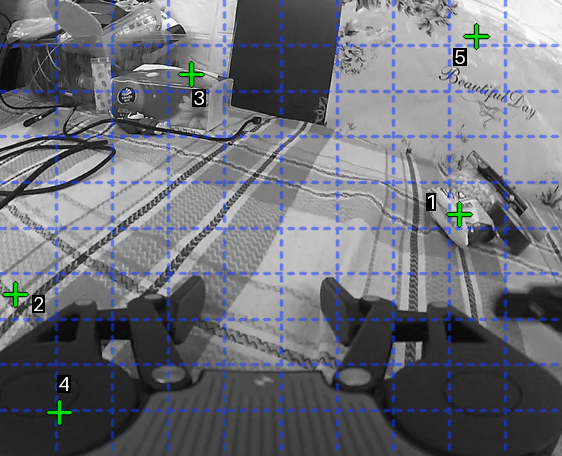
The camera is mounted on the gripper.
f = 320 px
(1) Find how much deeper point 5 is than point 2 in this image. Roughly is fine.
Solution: The front-to-back separation from point 2 back to point 5 is 196 millimeters.
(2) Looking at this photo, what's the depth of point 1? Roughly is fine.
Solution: Looking through the camera, point 1 is about 229 millimeters away.
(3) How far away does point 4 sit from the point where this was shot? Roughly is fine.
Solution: Point 4 sits 41 millimeters from the camera.
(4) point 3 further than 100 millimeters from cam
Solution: Yes
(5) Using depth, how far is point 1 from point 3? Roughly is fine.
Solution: The segment joining point 1 and point 3 has a length of 318 millimeters.
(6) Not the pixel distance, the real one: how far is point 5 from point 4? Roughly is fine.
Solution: Measured in 3D, the distance from point 5 to point 4 is 514 millimeters.
